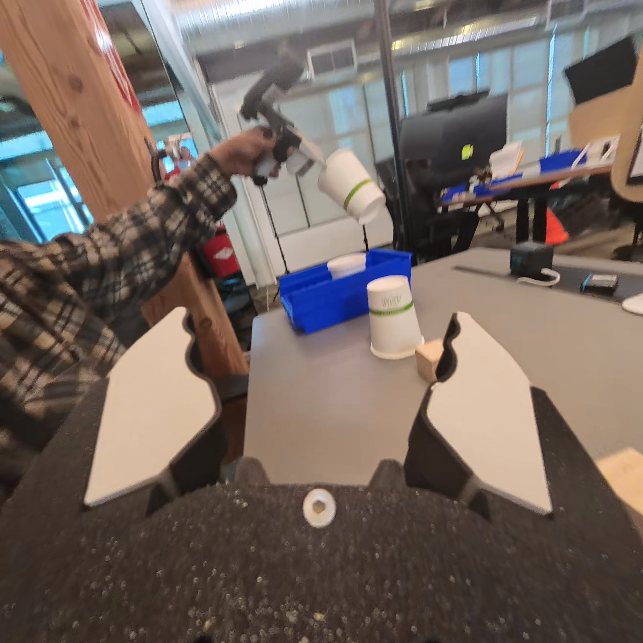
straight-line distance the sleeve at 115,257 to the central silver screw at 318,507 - 0.5 meters
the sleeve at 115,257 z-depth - 0.4 meters
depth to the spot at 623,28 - 4.7 meters
